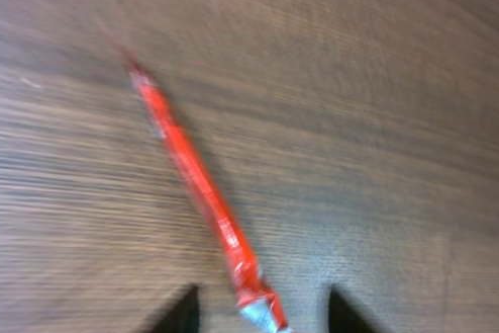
measured fingertip distance to the red stick packet at (259,301) ... 7.8 cm
